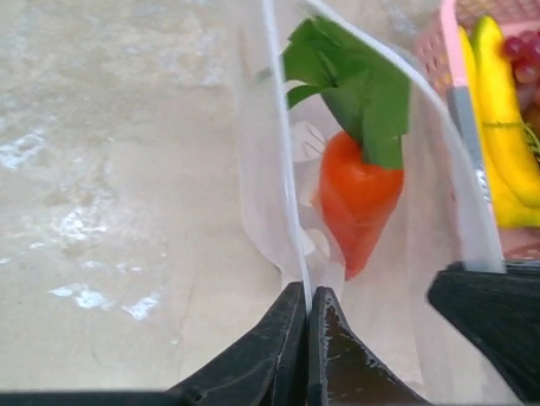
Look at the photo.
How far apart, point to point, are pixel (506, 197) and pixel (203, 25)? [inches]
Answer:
10.2
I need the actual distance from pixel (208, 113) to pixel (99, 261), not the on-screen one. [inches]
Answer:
5.2
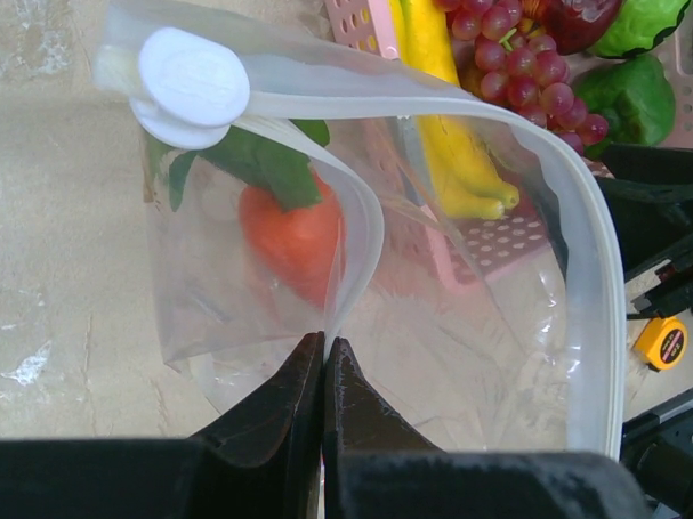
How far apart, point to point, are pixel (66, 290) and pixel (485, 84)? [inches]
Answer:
11.2
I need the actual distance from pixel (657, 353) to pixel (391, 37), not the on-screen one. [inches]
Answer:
18.3
